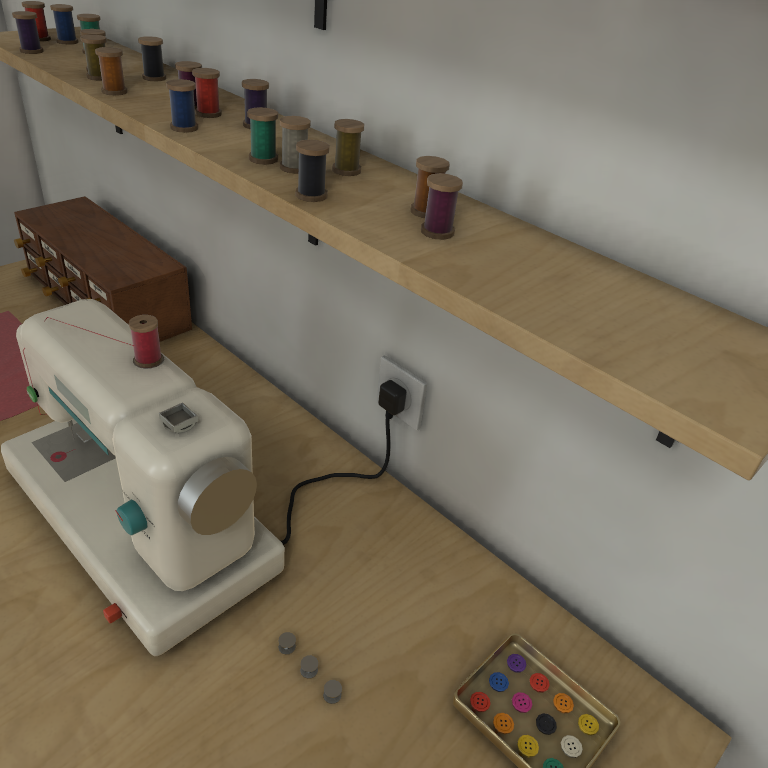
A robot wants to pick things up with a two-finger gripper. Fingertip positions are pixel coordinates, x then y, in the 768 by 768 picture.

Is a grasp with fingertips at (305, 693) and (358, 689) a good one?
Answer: Yes

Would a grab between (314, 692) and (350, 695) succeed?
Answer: Yes

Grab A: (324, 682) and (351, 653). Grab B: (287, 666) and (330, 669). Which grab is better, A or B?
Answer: B

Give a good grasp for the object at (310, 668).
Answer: [[291, 668], [325, 668]]

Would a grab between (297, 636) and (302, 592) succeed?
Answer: No

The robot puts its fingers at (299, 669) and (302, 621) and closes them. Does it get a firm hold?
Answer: No

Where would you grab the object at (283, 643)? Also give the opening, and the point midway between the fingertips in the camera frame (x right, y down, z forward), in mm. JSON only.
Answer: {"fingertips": [[269, 645], [304, 644]], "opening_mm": 41, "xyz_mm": [-115, 307, 811]}

